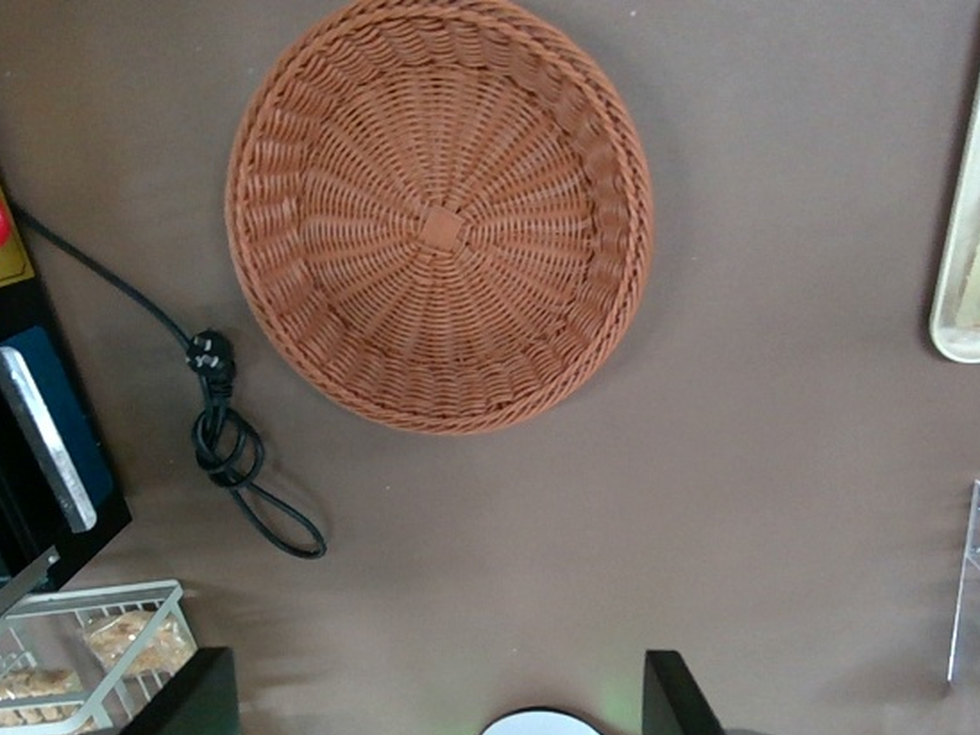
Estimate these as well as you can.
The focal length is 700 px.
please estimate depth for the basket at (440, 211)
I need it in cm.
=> 50.2 centimetres
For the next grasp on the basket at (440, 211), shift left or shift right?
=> left
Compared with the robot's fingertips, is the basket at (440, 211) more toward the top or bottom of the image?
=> top
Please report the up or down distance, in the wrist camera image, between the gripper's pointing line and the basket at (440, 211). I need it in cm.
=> 15.8 centimetres up
